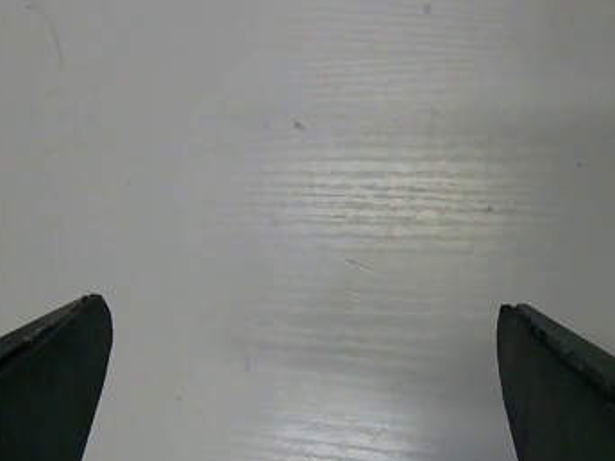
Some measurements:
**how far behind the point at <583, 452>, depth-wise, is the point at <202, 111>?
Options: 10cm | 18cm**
18cm

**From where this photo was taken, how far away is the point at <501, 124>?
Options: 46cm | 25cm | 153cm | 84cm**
25cm

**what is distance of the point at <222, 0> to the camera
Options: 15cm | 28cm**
28cm

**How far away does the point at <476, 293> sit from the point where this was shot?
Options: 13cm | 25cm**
25cm

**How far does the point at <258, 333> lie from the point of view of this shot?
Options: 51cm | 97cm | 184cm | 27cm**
27cm

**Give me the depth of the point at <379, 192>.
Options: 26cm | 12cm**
26cm

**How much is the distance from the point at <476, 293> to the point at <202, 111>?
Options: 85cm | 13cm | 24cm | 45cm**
13cm

